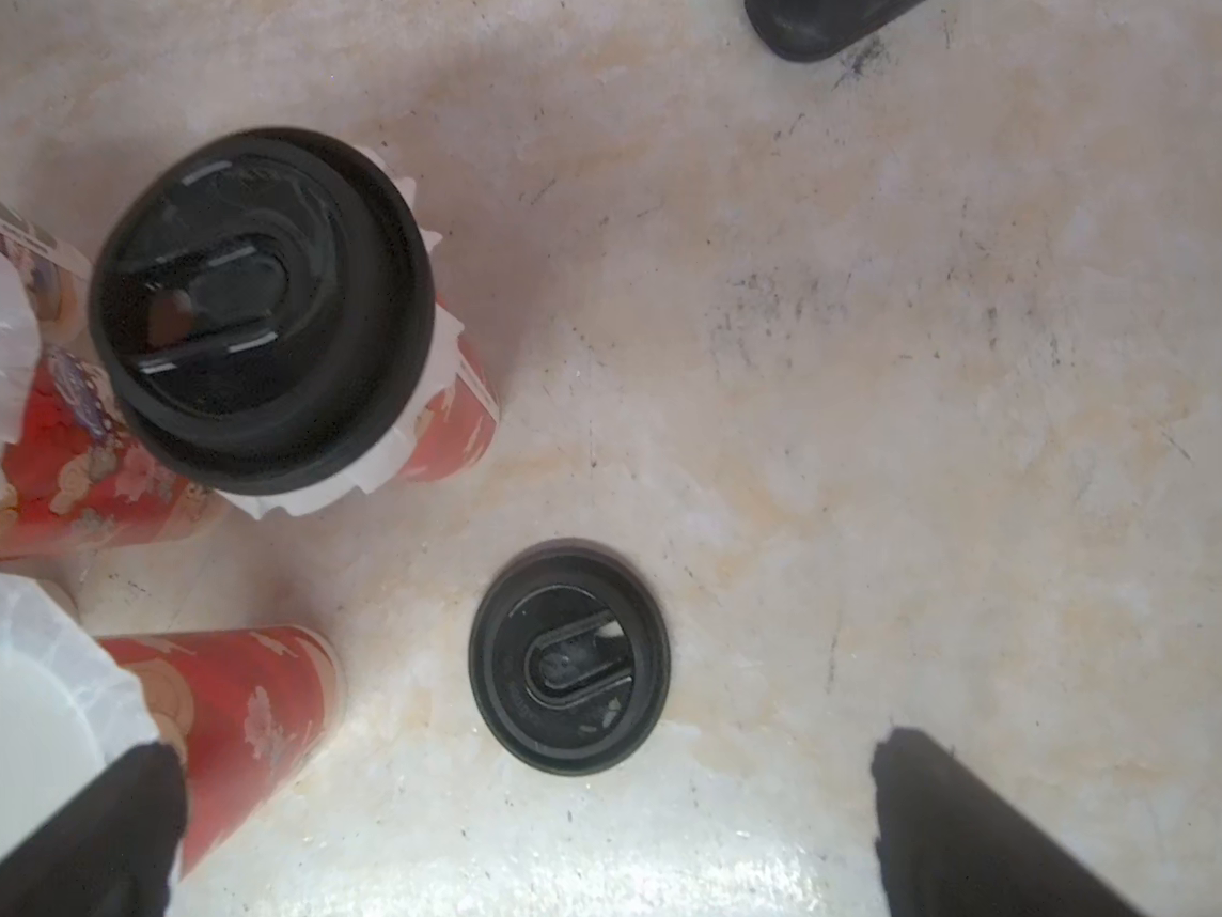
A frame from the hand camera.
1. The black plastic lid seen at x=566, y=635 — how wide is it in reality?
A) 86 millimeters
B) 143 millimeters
A) 86 millimeters
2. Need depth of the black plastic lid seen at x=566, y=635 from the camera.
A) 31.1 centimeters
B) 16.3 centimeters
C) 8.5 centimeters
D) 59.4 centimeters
A) 31.1 centimeters
